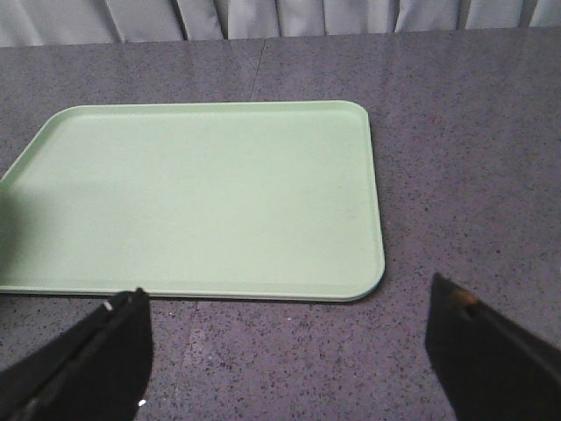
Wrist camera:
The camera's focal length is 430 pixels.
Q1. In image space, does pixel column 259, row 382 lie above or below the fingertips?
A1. below

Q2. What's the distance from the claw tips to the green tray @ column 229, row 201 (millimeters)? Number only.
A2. 300

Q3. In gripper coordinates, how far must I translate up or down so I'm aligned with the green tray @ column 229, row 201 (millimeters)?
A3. down: 74

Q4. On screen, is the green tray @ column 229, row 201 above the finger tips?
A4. yes

